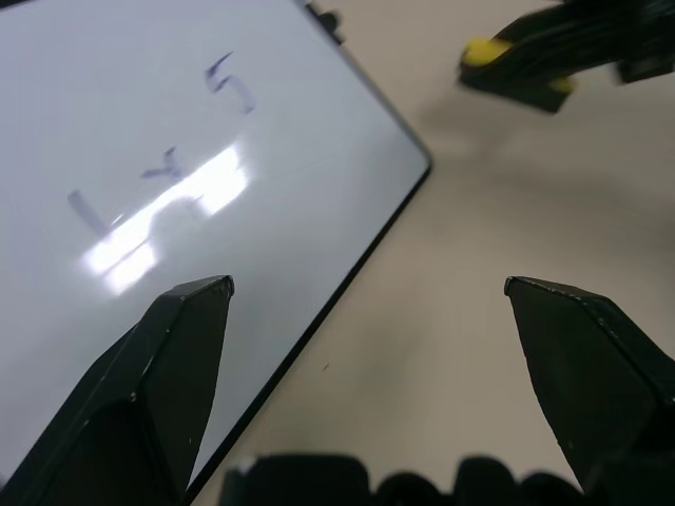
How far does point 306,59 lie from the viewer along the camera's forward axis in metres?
0.267

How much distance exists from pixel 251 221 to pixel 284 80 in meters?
0.098

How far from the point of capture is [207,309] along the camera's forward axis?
85 millimetres

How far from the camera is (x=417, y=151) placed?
11.80 inches

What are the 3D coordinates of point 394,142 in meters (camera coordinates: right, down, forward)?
(0.040, -0.078, 0.290)

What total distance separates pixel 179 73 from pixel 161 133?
39mm

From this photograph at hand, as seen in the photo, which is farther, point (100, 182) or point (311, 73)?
point (311, 73)

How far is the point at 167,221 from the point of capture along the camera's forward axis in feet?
0.619

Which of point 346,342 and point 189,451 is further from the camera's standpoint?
point 346,342

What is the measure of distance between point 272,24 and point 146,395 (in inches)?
10.27

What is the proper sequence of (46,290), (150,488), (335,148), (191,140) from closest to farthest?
(150,488) → (46,290) → (191,140) → (335,148)

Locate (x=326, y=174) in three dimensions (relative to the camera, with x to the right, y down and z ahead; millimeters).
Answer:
(-6, -48, 248)

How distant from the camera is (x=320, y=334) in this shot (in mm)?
216

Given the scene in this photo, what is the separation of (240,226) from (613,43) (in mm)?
204

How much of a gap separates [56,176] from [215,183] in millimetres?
67

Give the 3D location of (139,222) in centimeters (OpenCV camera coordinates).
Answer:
(-8.6, -1.4, 18.2)

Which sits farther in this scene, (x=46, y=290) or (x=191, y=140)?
(x=191, y=140)

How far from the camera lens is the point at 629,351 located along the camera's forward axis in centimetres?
6.5

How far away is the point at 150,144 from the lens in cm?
19.5

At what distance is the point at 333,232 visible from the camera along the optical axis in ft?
0.783

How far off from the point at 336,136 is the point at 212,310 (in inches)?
7.64

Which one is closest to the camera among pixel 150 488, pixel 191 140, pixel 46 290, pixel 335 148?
pixel 150 488

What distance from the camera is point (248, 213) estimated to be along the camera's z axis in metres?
0.212
